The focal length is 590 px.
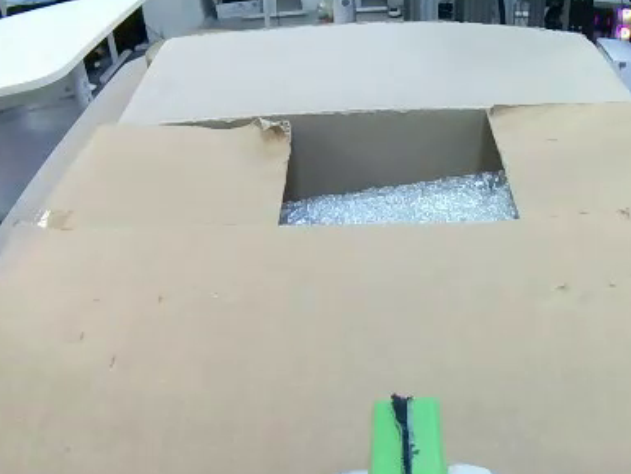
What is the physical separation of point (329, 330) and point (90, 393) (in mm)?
84

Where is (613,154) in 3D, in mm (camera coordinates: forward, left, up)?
(281, -155, 45)

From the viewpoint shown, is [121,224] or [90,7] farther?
[90,7]

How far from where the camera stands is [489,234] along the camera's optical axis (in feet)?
0.746

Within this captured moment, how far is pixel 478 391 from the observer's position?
172mm

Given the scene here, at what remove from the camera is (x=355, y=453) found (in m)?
0.160

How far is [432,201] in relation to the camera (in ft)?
1.025

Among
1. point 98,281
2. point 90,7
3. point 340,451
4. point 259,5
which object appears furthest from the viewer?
point 259,5

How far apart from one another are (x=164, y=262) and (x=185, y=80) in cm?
20.3

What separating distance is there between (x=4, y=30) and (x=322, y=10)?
4.264 ft

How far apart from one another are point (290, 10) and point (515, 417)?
4.304 m

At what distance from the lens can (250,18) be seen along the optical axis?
13.291 feet

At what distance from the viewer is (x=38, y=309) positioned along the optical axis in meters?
0.216

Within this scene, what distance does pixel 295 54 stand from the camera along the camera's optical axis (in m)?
0.409

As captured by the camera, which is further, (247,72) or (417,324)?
(247,72)

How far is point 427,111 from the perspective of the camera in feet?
1.115

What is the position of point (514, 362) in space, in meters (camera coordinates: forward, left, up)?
(0.179, -0.063, -0.040)

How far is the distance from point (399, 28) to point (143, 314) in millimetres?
320

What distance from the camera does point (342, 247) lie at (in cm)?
22.7

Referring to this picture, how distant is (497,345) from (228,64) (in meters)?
0.299

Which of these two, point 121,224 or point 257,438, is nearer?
point 257,438

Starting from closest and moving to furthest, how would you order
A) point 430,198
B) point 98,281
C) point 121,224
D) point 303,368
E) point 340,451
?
point 340,451 < point 303,368 < point 98,281 < point 121,224 < point 430,198

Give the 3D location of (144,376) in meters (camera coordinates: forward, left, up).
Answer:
(0.187, 0.057, -0.045)
